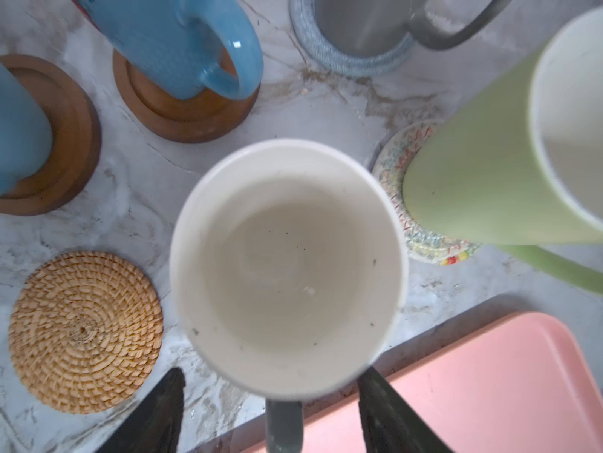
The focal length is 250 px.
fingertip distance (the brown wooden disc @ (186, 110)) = 16 cm.
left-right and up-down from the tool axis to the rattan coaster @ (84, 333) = 12 cm left and 4 cm down.
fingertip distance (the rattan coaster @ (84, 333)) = 14 cm.
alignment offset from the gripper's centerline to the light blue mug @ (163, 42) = 5 cm left and 11 cm up.
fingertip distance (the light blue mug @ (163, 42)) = 14 cm.
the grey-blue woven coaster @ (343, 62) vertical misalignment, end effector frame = 11 cm up.
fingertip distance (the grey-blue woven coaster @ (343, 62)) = 20 cm.
